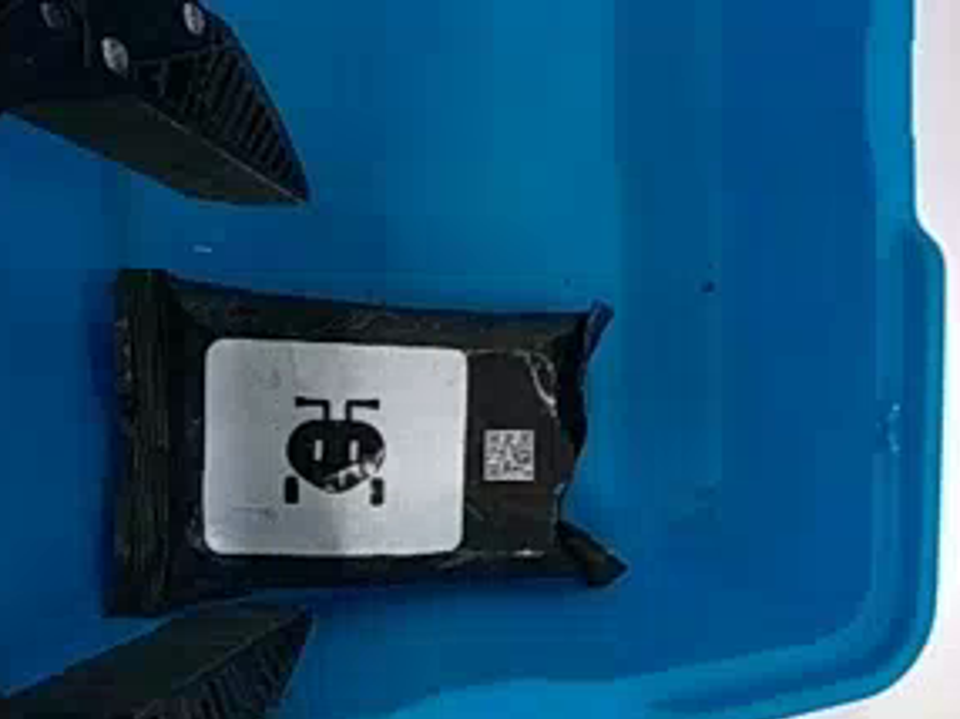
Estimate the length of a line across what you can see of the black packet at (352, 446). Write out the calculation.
True size ~ 12.0 cm
Opposite edges: (123, 441), (579, 452)
Size in the image = sqrt((579 - 123)**2 + (452 - 441)**2) = 456 px
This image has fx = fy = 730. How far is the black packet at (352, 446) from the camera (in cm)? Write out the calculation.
Depth = focal length * true size / size in the image = 730 * 12.0 / 456 = 19.2 cm
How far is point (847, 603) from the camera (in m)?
0.20
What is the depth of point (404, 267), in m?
0.22
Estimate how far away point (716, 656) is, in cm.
18.1
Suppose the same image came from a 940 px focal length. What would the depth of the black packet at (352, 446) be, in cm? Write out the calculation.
Depth = focal length * true size / size in the image = 940 * 12.0 / 456 = 24.7 cm
